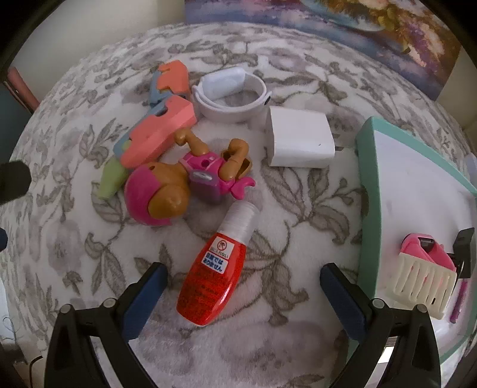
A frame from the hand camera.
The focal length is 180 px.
Query: Quick check: is the red bottle more than 0.05m wide?
Result: Nope.
Query: Which horizontal direction in the frame leads the white charger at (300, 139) to the red bottle?
Result: left
Query: Up or down in the image: which way must the red bottle move to reach the white charger?
Result: up
